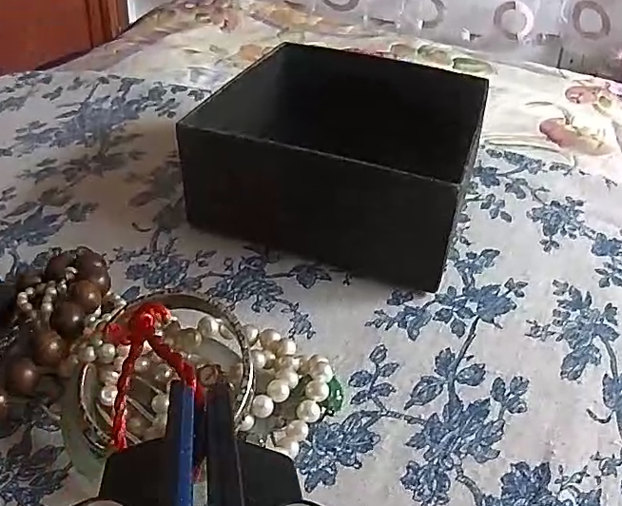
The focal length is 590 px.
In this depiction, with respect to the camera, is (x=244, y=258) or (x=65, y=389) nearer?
(x=65, y=389)

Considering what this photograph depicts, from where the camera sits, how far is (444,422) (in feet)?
0.673

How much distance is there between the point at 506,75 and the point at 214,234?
1155mm

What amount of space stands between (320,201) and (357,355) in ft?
0.216

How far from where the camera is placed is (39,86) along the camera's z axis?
0.431 meters

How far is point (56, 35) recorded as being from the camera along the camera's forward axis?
3.922 ft

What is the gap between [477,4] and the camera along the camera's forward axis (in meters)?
1.918

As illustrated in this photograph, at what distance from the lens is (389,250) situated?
24.9cm

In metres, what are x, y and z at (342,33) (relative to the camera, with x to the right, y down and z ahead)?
(0.093, -0.540, 1.387)

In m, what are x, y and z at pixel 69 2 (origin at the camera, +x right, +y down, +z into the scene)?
(-0.547, -0.600, 1.208)

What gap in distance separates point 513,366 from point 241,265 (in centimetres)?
12.8

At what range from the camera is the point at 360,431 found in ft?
0.657

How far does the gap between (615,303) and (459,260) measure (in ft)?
0.272

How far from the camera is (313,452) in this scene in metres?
0.193

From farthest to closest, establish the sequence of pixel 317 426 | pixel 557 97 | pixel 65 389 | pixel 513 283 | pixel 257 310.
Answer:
pixel 557 97 → pixel 513 283 → pixel 257 310 → pixel 317 426 → pixel 65 389

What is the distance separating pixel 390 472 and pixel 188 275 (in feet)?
0.416

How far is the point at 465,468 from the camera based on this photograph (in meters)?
0.190

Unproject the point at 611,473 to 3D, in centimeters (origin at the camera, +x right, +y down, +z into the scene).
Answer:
(11.5, 7.9, 18.7)

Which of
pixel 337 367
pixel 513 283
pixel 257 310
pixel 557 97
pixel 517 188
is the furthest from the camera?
pixel 557 97

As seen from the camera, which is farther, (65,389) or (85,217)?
(85,217)

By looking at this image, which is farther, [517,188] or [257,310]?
[517,188]

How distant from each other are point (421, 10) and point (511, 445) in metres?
2.055

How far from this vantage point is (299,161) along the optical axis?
24.0 centimetres
